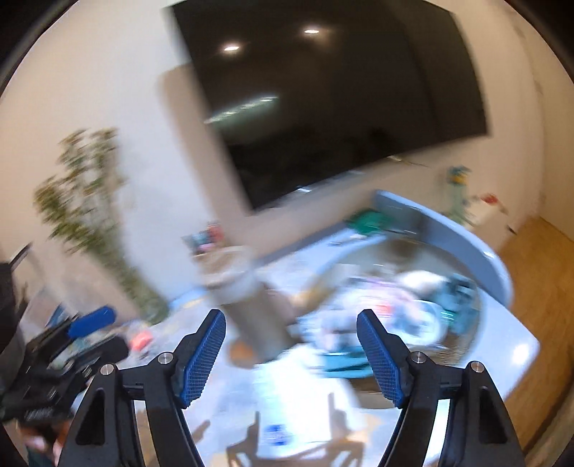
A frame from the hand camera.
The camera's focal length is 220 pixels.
The point at (x=319, y=329) and the green bottle located at (x=457, y=194): which one is nearer to the camera?
Options: the green bottle located at (x=457, y=194) | the point at (x=319, y=329)
the point at (x=319, y=329)
Which of the point at (x=204, y=363) and the round tray located at (x=463, y=341) is the camera farther from?
Options: the round tray located at (x=463, y=341) | the point at (x=204, y=363)
the round tray located at (x=463, y=341)
Which one is more in the foreground, the point at (x=205, y=281) or the point at (x=395, y=109)?
Options: the point at (x=395, y=109) | the point at (x=205, y=281)
the point at (x=205, y=281)
How far off is the point at (x=335, y=218) from whoever took this picture?
Options: 62.0 cm | 21.8 cm | 36.8 cm | 12.9 cm
62.0 cm
Distance from camera to the point at (x=267, y=401): does it exceed 38 cm?
Options: No | Yes
No
From the camera's point of view, is the point at (x=230, y=306) more than 11 cm away?
Options: Yes | No
Yes
